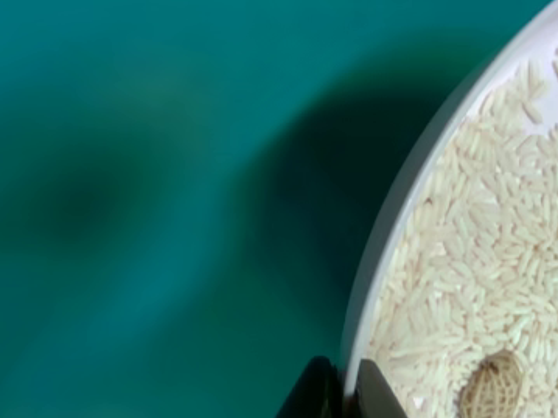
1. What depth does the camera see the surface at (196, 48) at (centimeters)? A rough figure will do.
Roughly 16 cm
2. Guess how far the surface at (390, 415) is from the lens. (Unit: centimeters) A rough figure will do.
Roughly 7 cm
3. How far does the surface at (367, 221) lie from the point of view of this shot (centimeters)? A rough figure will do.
Roughly 18 cm
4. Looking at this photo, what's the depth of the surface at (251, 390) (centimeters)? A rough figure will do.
Roughly 17 cm
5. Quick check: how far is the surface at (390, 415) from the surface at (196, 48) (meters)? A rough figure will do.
Roughly 0.13 m
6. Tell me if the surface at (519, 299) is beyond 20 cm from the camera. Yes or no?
No
